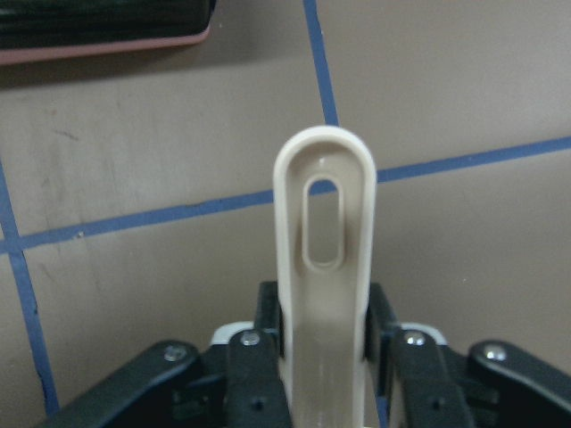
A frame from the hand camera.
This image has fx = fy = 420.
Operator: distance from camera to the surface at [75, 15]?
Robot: Around 0.24 m.
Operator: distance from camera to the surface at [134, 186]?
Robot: Around 0.29 m.
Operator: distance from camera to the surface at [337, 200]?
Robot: Around 0.30 m.
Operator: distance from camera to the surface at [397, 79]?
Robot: Around 0.30 m.
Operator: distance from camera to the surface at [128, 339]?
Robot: Around 0.29 m.
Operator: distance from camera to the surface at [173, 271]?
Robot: Around 0.29 m.
